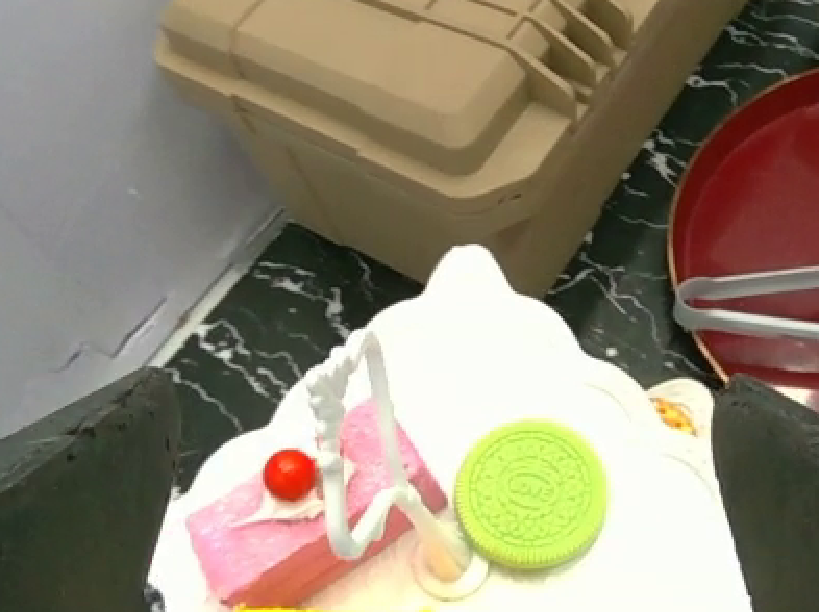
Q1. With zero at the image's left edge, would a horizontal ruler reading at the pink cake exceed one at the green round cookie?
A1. no

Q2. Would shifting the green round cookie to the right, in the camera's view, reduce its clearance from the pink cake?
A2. no

